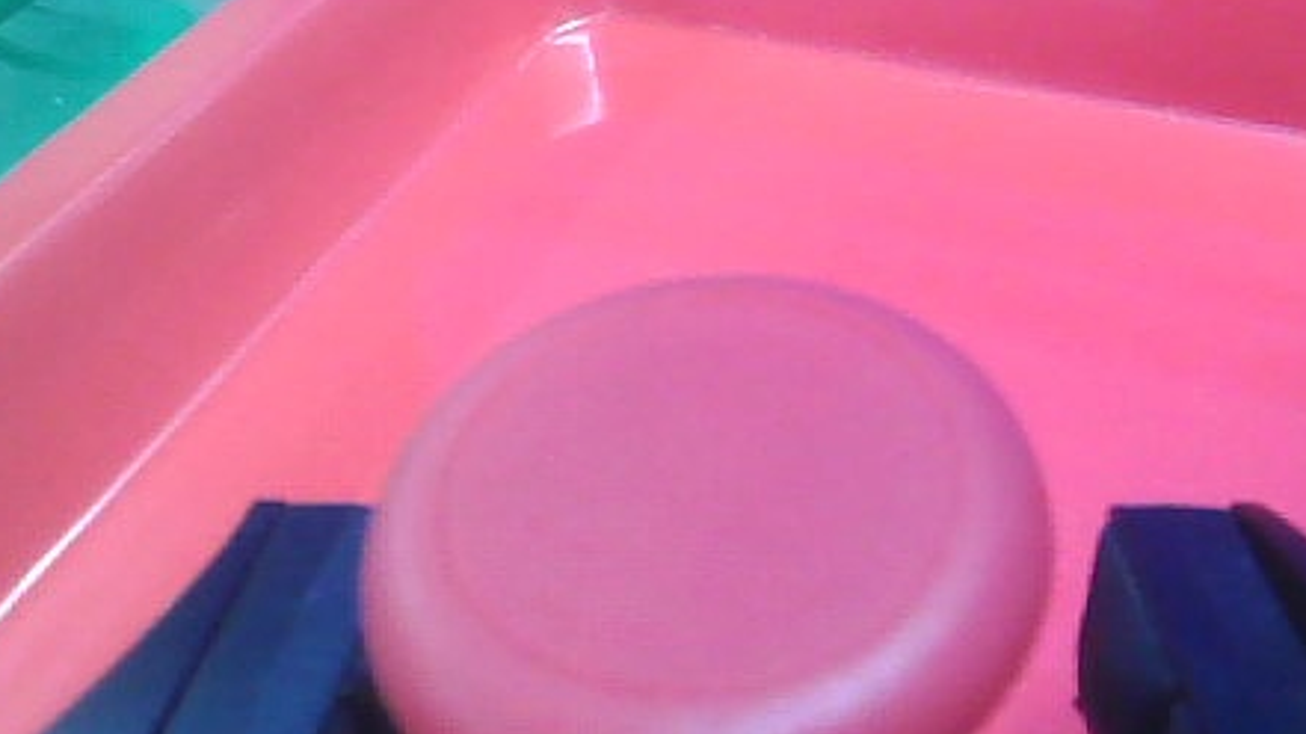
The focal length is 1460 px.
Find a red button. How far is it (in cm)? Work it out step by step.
Position in the image: (712, 549)
Endpoints: (425, 427), (987, 707)
Size in pixels = sqrt((987 - 425)**2 + (707 - 427)**2) = 628 px
Actual size ~ 3.5 cm
Depth = focal length * actual size / size in pixels = 1460 * 3.5 / 628 = 8.1 cm
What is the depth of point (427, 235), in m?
0.218
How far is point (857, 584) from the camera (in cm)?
7.3
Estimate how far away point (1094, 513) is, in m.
0.172
